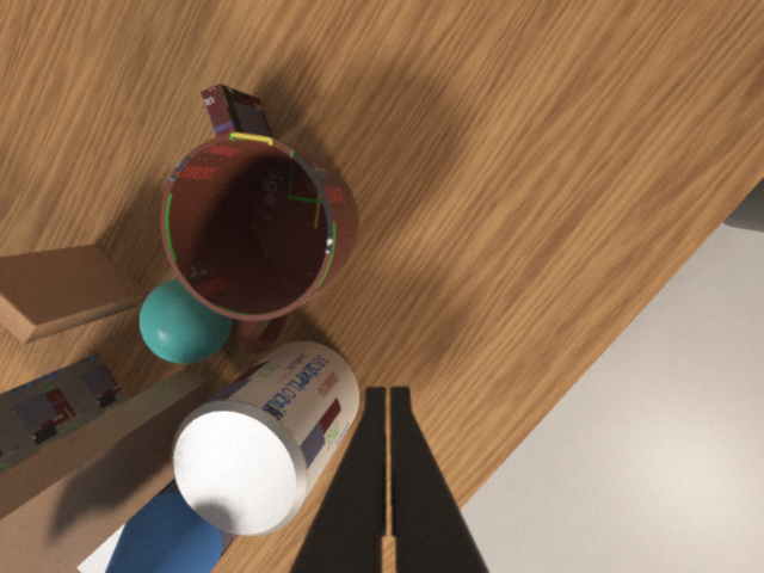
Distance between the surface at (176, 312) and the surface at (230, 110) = 12 cm
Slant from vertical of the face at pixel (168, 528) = 22°
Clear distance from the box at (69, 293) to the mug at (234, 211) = 9 cm
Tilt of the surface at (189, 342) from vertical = 53°
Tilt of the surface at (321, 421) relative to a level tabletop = 90°
